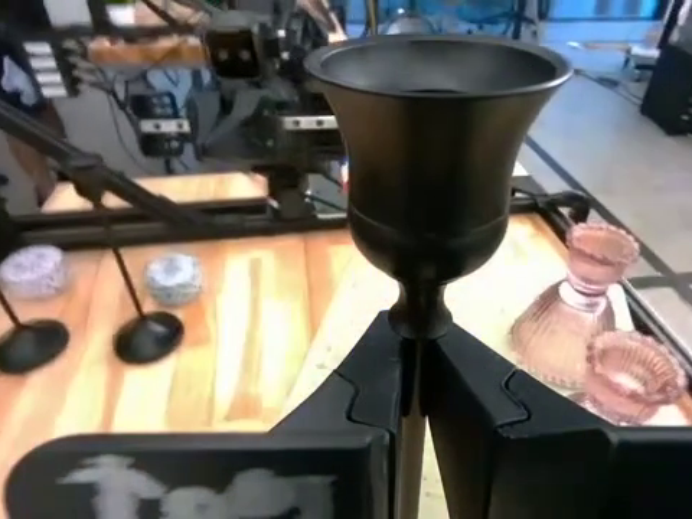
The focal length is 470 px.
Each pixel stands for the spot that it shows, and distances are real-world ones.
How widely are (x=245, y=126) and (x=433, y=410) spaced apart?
0.315 metres

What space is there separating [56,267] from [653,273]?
2.048 metres

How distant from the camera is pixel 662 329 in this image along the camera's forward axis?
0.470 meters

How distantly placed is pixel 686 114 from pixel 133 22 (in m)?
3.058

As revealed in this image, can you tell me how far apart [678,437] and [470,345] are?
5.1 cm

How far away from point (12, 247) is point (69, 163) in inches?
12.36

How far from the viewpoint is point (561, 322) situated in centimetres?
28.9

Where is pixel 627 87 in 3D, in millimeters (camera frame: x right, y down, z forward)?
(2170, -1326, 3468)

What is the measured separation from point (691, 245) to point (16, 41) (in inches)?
104.34

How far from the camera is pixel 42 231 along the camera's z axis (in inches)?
25.01

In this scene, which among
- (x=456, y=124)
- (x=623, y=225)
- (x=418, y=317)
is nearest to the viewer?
(x=456, y=124)

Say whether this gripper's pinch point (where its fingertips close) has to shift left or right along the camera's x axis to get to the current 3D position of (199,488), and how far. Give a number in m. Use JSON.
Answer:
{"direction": "left", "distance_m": 0.029}

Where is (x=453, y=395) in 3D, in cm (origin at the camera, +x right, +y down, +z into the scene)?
(1.8, 2.3, 7.9)

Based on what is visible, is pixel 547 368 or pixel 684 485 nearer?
pixel 684 485

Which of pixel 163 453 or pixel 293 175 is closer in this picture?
pixel 163 453

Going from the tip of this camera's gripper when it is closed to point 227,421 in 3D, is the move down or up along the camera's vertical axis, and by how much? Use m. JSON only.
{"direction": "down", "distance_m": 0.126}

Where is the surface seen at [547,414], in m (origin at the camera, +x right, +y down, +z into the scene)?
(0.027, 0.021, 0.062)

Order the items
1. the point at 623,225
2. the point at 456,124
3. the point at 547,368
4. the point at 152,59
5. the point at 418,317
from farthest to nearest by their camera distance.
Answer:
1. the point at 623,225
2. the point at 152,59
3. the point at 547,368
4. the point at 418,317
5. the point at 456,124

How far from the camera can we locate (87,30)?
150.4 cm

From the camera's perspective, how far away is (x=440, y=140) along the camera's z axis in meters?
0.069

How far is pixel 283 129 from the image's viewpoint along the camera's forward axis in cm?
39.3

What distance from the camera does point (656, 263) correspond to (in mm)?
1894

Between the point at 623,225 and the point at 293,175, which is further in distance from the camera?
the point at 623,225

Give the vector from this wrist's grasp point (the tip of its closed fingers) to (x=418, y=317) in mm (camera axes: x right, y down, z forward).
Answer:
(-4, -7, -18)

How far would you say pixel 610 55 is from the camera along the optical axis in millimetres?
4023

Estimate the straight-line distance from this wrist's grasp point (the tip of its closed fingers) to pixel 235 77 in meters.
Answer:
0.342

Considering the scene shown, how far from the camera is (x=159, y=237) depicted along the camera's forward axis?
0.632 m
